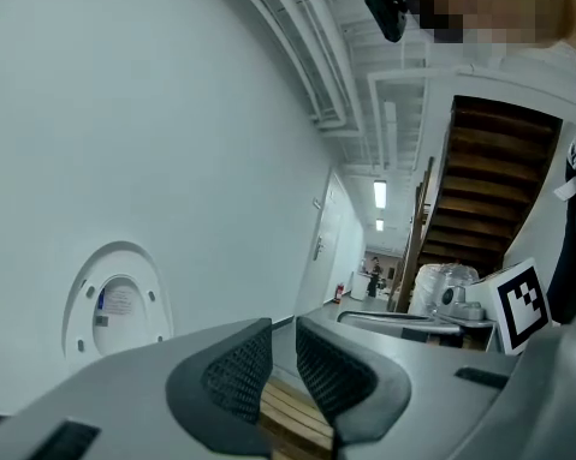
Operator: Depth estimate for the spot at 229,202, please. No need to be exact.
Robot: 106 cm
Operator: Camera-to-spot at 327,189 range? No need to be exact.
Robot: 228 cm
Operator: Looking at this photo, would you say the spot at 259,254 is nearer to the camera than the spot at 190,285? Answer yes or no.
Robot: No
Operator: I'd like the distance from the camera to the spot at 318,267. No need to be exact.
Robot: 246 cm
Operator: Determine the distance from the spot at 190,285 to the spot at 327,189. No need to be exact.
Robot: 192 cm
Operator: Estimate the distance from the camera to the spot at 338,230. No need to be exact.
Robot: 293 cm
